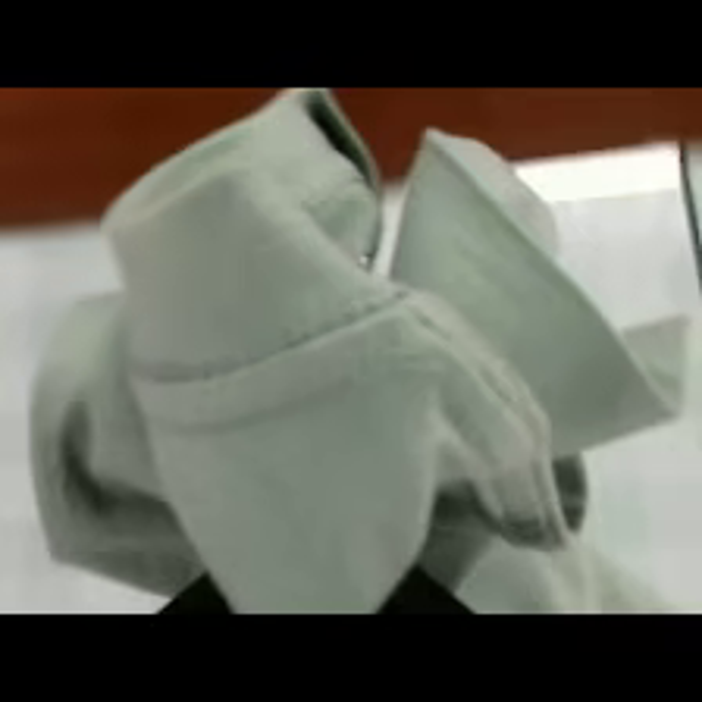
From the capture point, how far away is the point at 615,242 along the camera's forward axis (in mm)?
518

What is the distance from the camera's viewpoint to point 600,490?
474 millimetres

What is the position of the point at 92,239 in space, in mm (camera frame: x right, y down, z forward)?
(-163, -115, 551)

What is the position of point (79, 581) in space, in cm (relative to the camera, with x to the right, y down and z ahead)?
(-15.7, 13.4, 50.2)

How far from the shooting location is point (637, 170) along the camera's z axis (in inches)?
20.66

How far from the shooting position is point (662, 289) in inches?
19.88

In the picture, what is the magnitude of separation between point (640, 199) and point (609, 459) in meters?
0.20

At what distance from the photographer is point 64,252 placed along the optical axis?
549mm

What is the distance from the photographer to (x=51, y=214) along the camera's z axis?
0.53 metres

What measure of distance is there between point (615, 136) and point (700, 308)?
132 millimetres

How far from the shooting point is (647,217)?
1.704ft

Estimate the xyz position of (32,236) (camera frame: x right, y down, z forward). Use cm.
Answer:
(-20.5, -11.6, 54.3)

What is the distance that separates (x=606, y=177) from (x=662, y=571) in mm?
280

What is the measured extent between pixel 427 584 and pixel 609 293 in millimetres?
425

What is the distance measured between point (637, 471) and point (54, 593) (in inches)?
16.00

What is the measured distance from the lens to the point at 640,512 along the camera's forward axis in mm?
468

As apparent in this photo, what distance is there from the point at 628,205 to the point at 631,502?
0.712 feet

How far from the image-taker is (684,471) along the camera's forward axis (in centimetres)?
47.2
